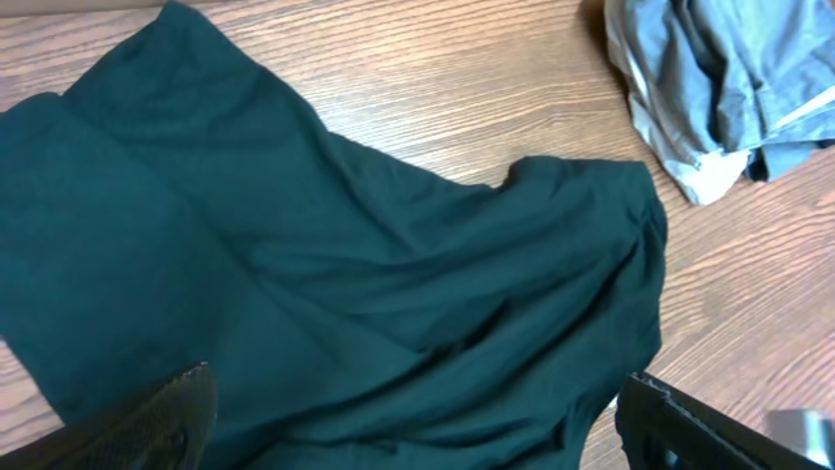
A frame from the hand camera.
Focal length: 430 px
Counting only the direction the gripper points, the cloth at column 412, row 311 is ahead of the jaw tips by 0.227 m.
The left-right offset of the cloth at column 412, row 311 with respect to the end effector is 0.006 m to the left.
